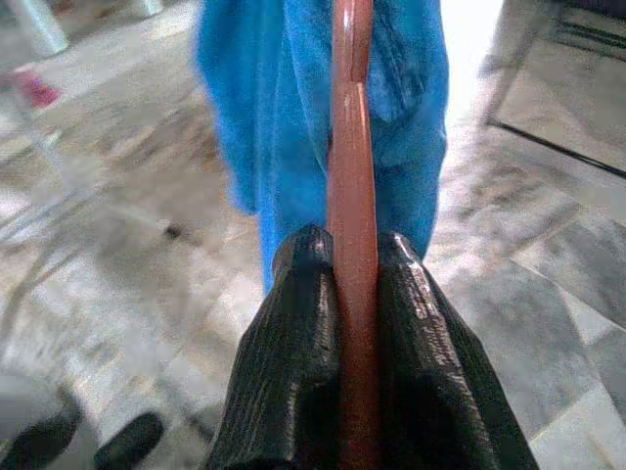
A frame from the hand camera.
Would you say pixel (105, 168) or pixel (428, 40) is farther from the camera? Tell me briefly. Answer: Pixel (105, 168) is farther.
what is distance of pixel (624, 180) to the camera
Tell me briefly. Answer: It's 1074 millimetres away.
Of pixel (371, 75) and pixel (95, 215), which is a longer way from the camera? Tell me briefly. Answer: Pixel (95, 215) lies farther out.
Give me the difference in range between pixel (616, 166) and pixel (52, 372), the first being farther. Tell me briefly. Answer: Around 285 millimetres, I think.
